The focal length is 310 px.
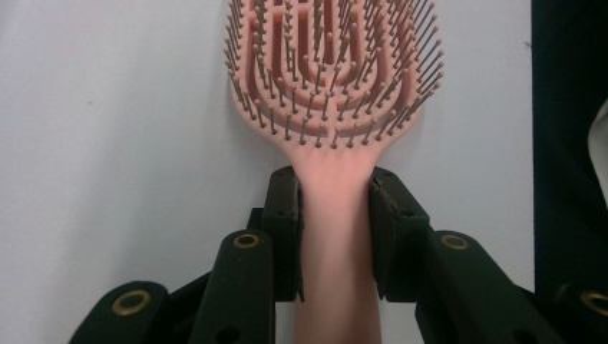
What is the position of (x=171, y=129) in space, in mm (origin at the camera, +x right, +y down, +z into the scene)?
(-52, -17, 122)

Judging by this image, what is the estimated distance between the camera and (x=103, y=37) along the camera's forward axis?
129 mm

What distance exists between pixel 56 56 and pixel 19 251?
3.07 inches

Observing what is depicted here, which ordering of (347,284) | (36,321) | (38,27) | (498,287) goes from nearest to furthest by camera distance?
1. (498,287)
2. (347,284)
3. (36,321)
4. (38,27)

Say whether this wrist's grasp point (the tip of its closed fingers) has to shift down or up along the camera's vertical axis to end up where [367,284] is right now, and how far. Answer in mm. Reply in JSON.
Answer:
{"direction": "down", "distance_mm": 22}

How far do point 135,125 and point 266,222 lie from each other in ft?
0.264

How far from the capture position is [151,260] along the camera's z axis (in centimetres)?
11.2

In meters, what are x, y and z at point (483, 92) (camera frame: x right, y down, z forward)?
(0.073, -0.033, 0.126)

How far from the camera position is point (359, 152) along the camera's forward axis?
88 millimetres

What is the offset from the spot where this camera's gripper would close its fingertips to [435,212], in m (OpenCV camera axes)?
(0.039, 0.008, 0.003)

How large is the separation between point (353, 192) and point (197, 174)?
2.47 inches

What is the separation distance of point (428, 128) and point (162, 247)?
0.110 metres

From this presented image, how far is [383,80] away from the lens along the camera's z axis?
0.293 ft

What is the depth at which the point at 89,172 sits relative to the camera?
118mm

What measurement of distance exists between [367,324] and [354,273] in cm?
1.3

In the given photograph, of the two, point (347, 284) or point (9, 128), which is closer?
point (347, 284)

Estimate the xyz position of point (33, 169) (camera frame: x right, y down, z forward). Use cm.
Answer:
(-10.3, -0.1, 11.8)

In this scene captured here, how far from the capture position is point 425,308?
7.1 cm

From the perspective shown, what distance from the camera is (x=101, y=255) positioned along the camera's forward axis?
11.2 cm

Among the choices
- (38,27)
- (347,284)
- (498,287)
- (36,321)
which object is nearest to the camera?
(498,287)

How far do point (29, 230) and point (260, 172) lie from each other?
0.087 metres

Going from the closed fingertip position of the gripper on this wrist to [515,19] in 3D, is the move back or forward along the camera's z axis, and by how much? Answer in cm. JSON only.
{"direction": "forward", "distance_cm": 2.0}

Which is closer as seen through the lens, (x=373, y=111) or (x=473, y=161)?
(x=373, y=111)

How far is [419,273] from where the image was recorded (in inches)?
2.94

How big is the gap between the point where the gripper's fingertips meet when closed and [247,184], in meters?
0.031

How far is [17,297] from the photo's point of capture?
10.9 cm

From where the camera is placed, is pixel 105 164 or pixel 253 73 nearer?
pixel 253 73
